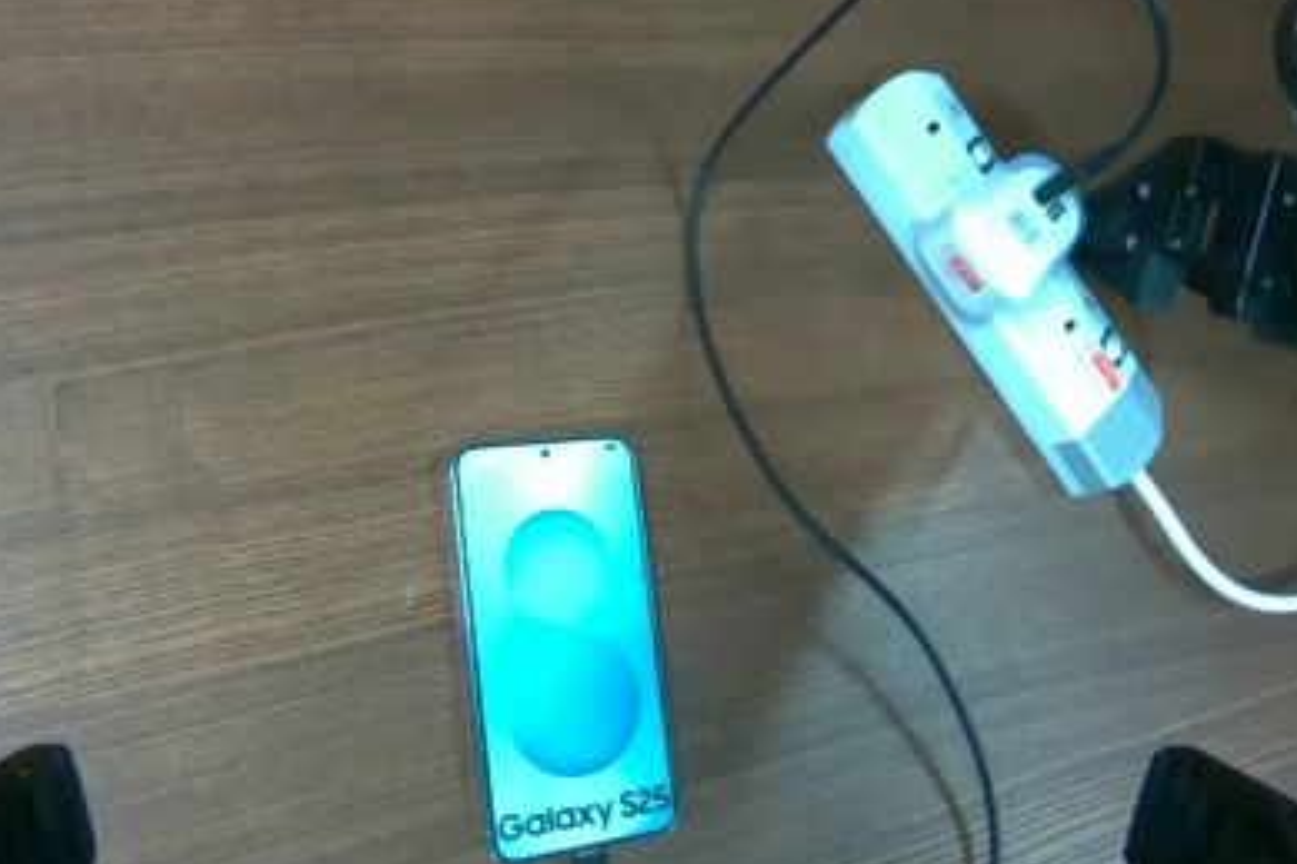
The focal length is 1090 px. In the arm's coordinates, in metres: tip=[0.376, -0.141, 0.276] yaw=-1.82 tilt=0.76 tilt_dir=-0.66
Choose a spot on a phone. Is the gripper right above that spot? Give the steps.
Phone: pixel (558, 588)
Where the gripper would land: (306, 697)
Error right in the image: about 0.085 m
Error up in the image: about 0.038 m
Image right, in the arm's axes = (cos(yaw), sin(yaw)) = (cos(-1.82), sin(-1.82)) = (-0.247, -0.969)
Image up, in the arm's axes = (-sin(yaw), cos(yaw)) = (0.969, -0.247)
Move = error right * image right + error up * image up = 0.085 * (-0.247, -0.969) + 0.038 * (0.969, -0.247) = (0.016, -0.092) m
Goal = tip + move = (0.376, -0.141) + (0.016, -0.092) = (0.392, -0.233) m
Length of the move = sqrt(0.016^2 + (-0.092)^2) = 0.093 m
Lined up (within 0.02 m)? 0.093 >= 0.02, so no
